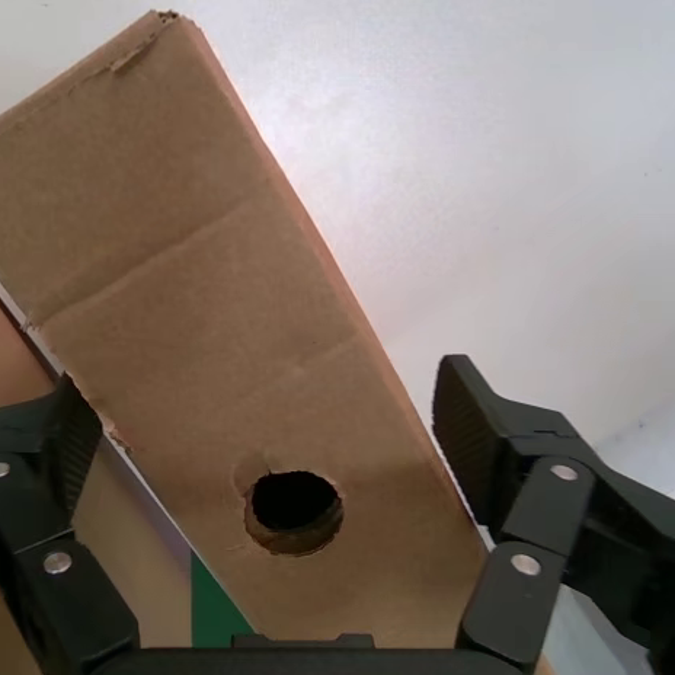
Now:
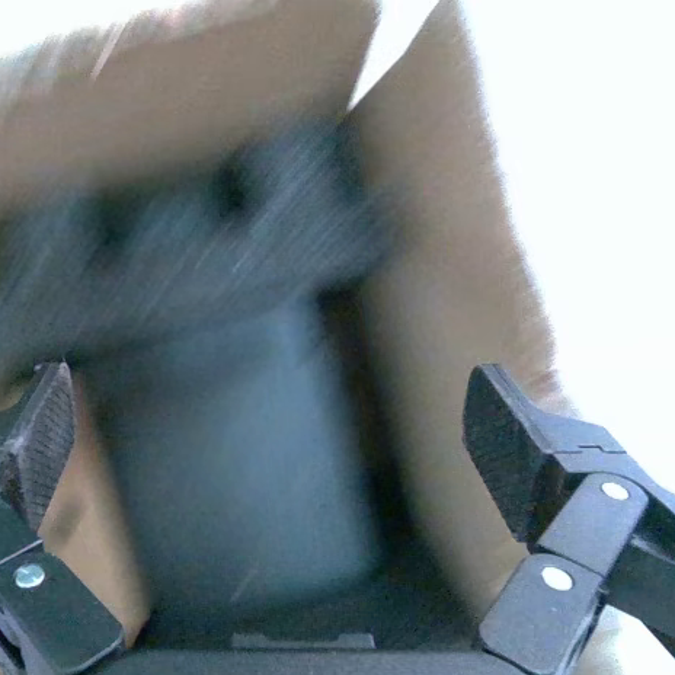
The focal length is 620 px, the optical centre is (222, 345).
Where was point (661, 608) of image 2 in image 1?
on the gripper
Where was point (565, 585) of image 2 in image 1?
on the gripper
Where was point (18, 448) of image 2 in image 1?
on the gripper
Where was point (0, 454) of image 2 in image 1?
on the gripper
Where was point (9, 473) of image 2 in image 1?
on the gripper
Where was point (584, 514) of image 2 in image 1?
on the gripper
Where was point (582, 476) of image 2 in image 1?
on the gripper
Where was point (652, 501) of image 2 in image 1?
on the gripper
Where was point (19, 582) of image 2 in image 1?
on the gripper
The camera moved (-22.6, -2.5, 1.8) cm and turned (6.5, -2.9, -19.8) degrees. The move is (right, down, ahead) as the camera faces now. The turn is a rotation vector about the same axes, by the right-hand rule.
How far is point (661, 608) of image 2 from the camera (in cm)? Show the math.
In image 1: it moves with the camera, so can't triangulate
Estimated depth ≈ 10.1 cm
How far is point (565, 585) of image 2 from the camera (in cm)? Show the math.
In image 1: it moves with the camera, so can't triangulate
Estimated depth ≈ 8.2 cm
